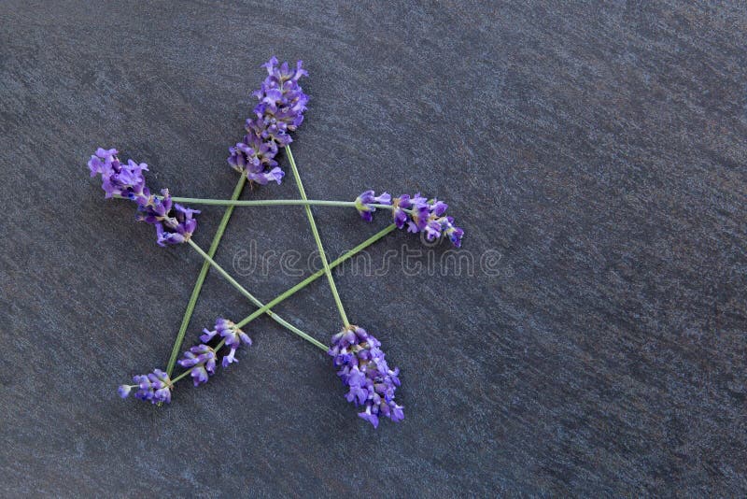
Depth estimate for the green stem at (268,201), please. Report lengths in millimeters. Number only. 297
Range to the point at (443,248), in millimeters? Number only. 306
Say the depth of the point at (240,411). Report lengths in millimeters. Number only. 306
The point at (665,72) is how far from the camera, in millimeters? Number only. 303
